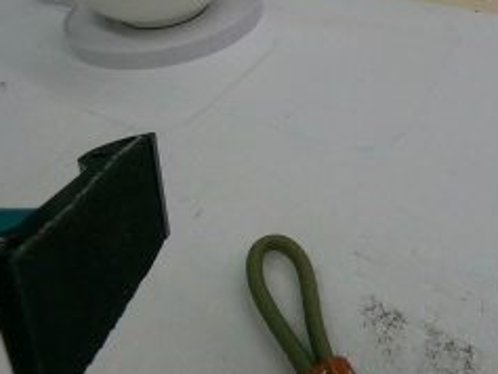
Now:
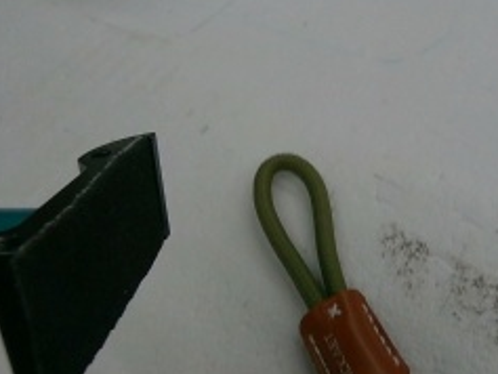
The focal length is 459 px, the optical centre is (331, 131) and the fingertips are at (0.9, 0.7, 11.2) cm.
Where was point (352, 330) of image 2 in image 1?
out of view
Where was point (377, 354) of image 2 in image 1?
out of view
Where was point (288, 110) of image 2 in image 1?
[275, 194]
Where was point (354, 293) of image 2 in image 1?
[340, 360]
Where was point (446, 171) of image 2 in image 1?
[417, 246]
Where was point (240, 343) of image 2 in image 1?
out of view
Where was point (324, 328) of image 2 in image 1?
out of view
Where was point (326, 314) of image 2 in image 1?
out of view
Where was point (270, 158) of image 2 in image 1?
[260, 239]
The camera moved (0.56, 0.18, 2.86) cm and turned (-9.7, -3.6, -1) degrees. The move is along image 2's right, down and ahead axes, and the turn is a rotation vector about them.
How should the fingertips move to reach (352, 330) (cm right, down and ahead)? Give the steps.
In image 1: out of view, so can't triangulate
Estimated depth ≈ 14.1 cm
Right of the camera = (x - centre x) × depth / focal length = (352 - 331) × 14.1 / 459 = 0.6 cm
Down from the camera = (y - centre y) × depth / focal length = (330 - 131) × 14.1 / 459 = 6.1 cm
Offset = (right, down, depth) - fingertips = (0.6, 6.1, 14.1) - (0.9, 0.7, 11.2) = (-0.3, 5.4, 2.9) cm
Is that point where the fingertips would close? no
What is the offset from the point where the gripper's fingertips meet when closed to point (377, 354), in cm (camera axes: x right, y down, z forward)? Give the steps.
In image 1: out of view, so can't triangulate
Estimated depth ≈ 13.7 cm
Right of the camera = (x - centre x) × depth / focal length = (377 - 331) × 13.7 / 459 = 1.4 cm
Down from the camera = (y - centre y) × depth / focal length = (354 - 131) × 13.7 / 459 = 6.7 cm
Offset = (right, down, depth) - fingertips = (1.4, 6.7, 13.7) - (0.9, 0.7, 11.2) = (0.5, 6.0, 2.5) cm
Is that point where the fingertips would close? no
